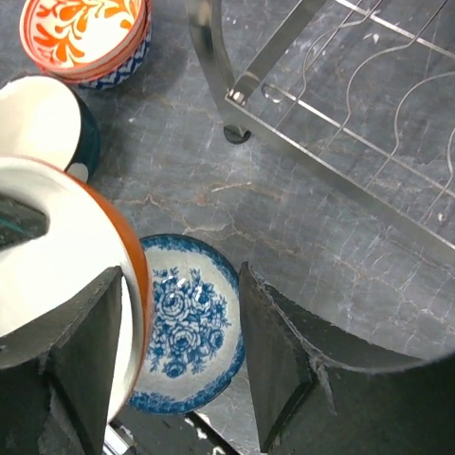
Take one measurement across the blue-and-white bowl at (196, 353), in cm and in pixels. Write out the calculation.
True size ≈ 11.2 cm
Edges: (184, 412), (197, 239)
Size in pixels = √((197 − 184)² + (412 − 239)²) = 173 px
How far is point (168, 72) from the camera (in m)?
0.386
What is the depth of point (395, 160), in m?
0.311
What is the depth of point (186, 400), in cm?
26.5
